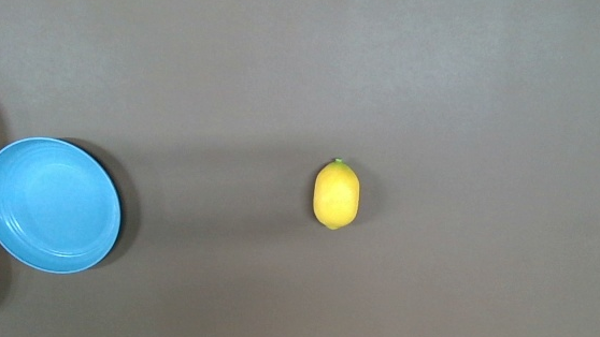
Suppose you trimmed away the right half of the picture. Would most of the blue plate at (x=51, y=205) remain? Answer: Yes
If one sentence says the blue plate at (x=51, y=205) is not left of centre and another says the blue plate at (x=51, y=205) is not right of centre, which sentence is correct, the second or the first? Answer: The second
